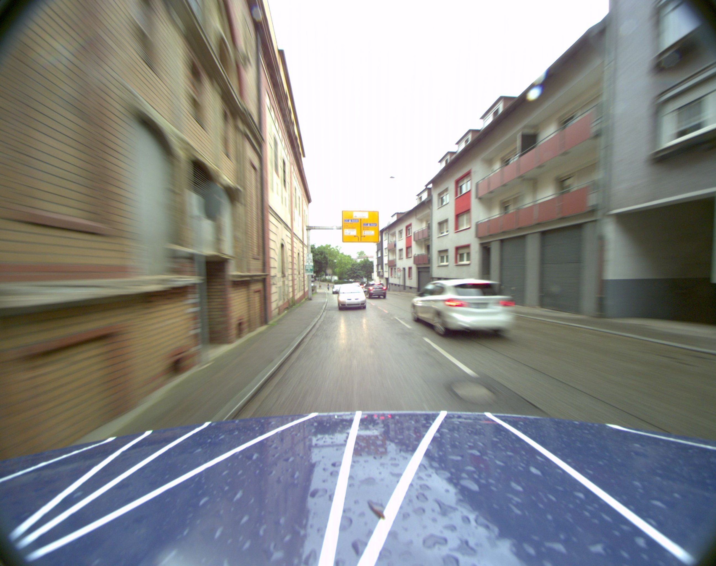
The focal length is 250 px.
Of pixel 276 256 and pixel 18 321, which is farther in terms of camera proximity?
pixel 276 256

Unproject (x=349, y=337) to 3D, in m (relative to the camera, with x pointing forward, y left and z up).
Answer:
(7.84, 0.31, -1.60)

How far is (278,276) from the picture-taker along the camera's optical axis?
11660mm

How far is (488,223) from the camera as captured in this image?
16.4 meters

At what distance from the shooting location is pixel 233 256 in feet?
22.9

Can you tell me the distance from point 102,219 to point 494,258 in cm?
1779

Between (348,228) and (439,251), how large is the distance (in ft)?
30.3

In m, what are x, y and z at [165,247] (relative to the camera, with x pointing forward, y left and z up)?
(4.16, 3.21, 0.64)

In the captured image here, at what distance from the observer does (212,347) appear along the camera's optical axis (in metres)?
5.79

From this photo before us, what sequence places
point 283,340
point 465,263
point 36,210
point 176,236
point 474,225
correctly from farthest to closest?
point 465,263, point 474,225, point 283,340, point 176,236, point 36,210

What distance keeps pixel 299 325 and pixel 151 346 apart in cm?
647

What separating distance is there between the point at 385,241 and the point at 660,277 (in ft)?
126

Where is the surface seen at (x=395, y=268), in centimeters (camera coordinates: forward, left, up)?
(4064, -591, 277)

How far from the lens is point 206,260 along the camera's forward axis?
16.7ft

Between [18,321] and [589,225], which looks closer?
[18,321]

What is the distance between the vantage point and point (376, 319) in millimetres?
11002

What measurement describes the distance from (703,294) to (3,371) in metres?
17.2

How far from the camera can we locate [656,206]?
25.2 feet

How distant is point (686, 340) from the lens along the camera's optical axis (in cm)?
650

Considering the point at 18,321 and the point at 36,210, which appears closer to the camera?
the point at 18,321

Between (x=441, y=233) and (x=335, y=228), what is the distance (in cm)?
1027

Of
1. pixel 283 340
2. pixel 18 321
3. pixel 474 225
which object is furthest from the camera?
pixel 474 225

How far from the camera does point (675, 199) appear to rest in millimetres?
7262
